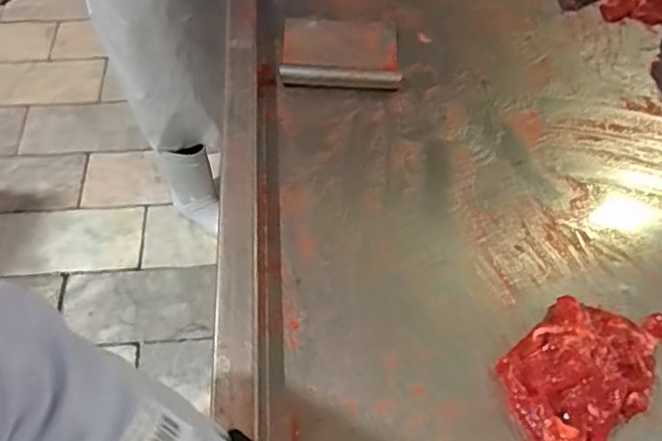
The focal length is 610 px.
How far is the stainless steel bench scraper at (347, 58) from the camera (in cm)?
79.5
